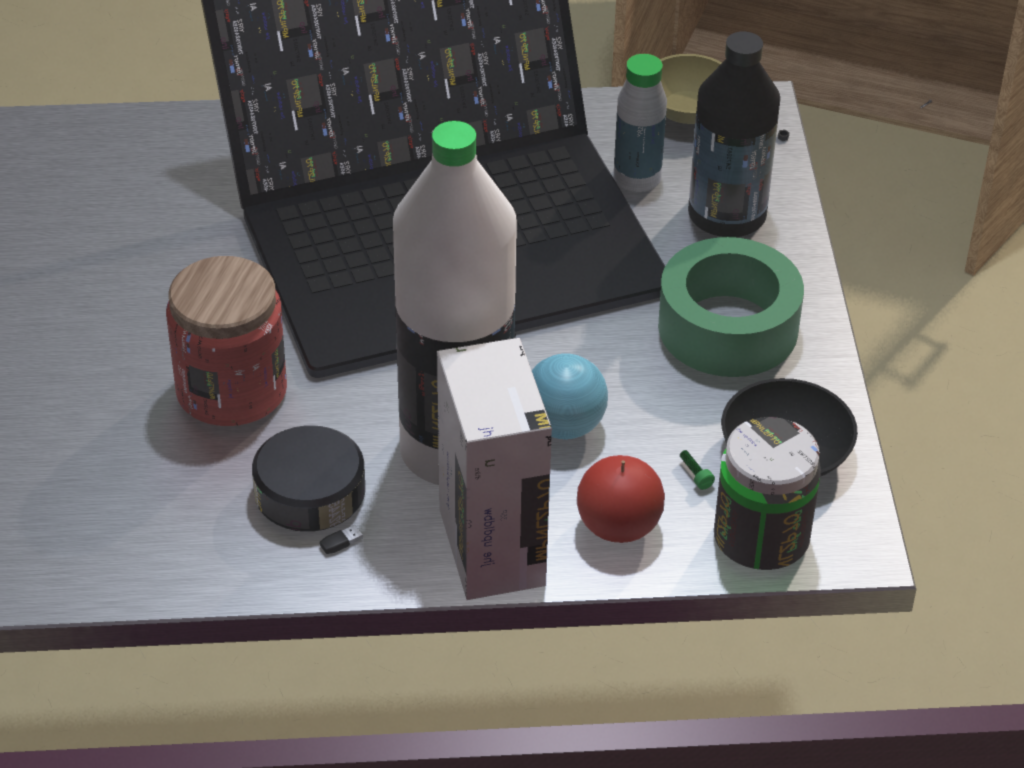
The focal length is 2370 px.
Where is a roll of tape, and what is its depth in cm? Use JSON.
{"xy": [727, 335], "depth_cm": 187.8}
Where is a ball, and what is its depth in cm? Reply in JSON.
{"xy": [571, 394], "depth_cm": 181.2}
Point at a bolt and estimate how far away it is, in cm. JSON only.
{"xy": [700, 474], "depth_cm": 181.5}
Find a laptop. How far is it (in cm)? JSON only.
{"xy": [365, 140], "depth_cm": 204.8}
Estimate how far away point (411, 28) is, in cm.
203.7
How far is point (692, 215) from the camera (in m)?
2.040
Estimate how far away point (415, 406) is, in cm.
177.5
